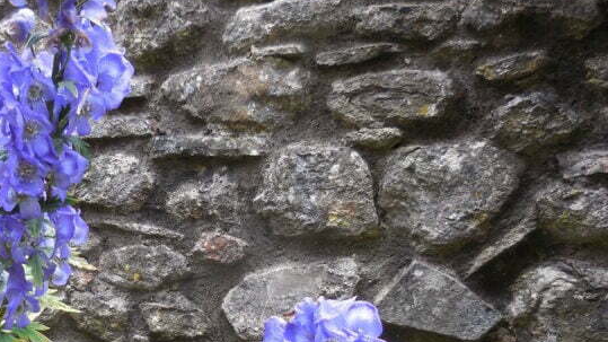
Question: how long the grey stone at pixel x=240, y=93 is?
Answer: Somewhere around 15.8 centimeters.

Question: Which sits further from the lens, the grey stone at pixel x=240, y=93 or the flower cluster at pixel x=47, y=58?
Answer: The grey stone is further.

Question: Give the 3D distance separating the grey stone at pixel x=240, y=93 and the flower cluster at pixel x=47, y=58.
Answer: approx 52.5 centimeters

